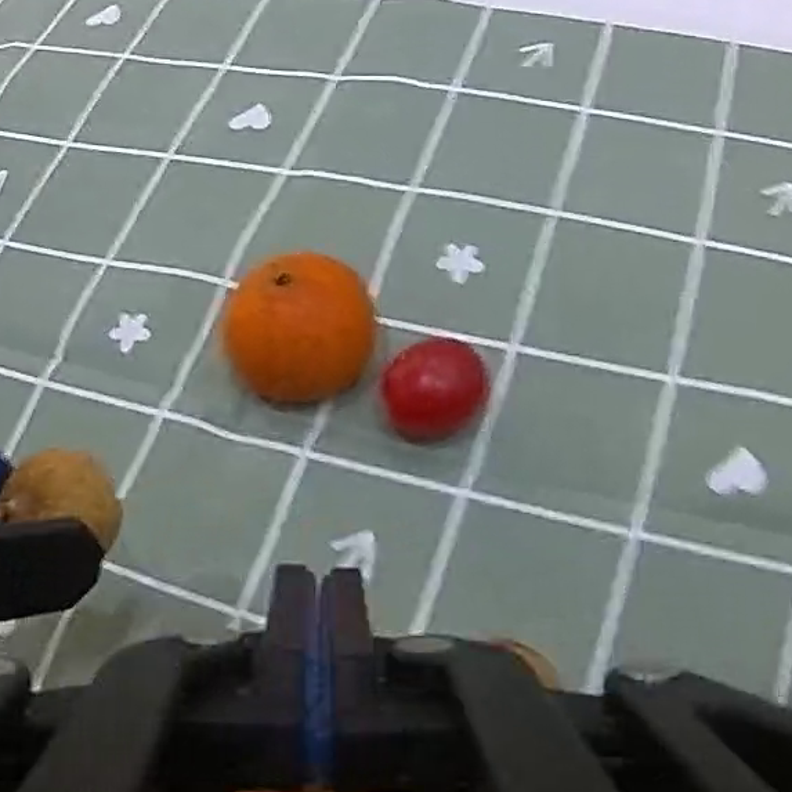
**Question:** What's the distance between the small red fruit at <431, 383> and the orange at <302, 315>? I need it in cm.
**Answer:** 4.0 cm.

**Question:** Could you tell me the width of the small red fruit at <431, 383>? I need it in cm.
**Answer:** 3.0 cm.

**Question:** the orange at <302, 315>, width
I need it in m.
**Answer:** 0.044 m.

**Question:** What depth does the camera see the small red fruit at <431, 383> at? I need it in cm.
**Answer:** 27.8 cm.

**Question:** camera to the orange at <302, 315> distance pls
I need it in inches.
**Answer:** 11.3 in.

